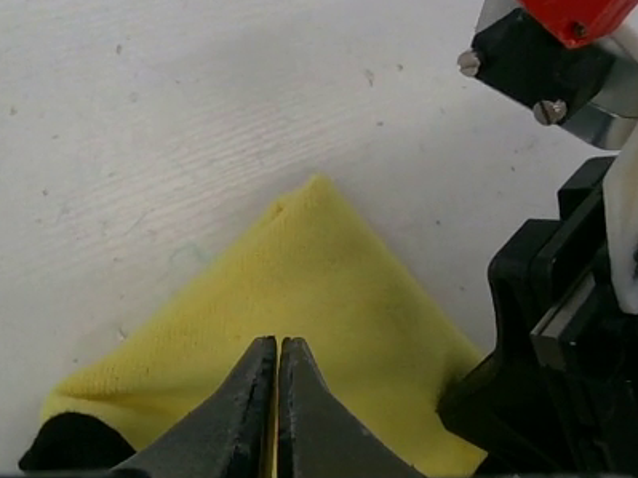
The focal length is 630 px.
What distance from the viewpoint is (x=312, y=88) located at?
256 mm

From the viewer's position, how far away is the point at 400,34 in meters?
0.271

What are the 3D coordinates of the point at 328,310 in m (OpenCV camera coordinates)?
(0.003, 0.026, 0.225)

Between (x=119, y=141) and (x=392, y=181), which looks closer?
(x=119, y=141)

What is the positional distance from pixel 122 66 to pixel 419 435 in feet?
0.595

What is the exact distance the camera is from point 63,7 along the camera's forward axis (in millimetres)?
229

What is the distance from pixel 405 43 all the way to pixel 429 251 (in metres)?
0.091

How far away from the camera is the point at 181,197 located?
23.6 cm

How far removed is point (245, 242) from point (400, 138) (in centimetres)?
8.5

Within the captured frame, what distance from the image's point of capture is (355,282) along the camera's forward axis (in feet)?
0.759

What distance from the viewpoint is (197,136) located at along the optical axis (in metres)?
0.240

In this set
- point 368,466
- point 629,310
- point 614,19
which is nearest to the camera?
point 368,466

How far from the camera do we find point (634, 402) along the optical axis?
13.0 centimetres

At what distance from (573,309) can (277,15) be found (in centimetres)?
17.7

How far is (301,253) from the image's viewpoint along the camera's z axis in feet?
0.729

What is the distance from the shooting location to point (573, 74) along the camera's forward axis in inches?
4.59

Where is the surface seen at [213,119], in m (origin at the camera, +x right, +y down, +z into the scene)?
(-0.041, -0.046, 0.242)

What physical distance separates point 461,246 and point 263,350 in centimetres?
15.8

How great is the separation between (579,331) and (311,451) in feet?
0.227

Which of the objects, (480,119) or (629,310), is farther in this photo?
(480,119)

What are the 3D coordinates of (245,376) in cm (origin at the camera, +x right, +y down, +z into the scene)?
(-1.4, 2.5, 11.5)

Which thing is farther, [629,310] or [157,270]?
[157,270]

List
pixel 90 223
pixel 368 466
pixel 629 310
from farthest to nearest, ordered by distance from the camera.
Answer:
pixel 90 223 → pixel 629 310 → pixel 368 466
